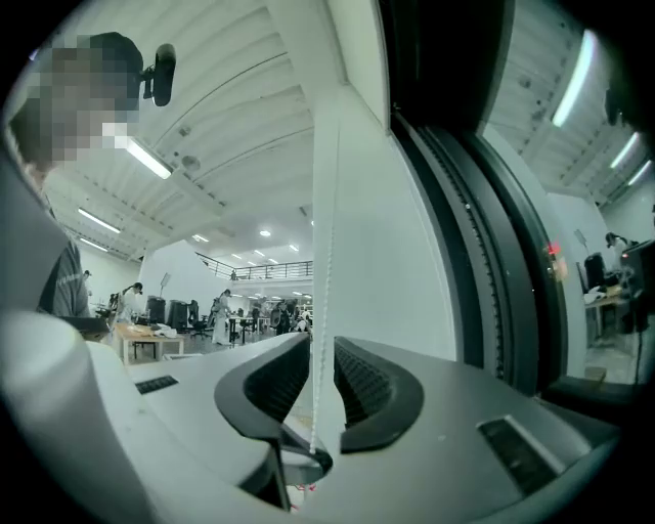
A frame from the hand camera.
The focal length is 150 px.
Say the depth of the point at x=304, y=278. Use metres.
3.916 m
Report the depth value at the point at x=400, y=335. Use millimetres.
203 mm
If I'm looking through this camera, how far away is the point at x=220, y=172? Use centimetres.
149.4 cm
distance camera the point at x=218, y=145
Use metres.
1.165 m
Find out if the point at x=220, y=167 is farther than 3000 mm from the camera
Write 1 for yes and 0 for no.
0
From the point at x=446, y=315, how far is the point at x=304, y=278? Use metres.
3.802 m
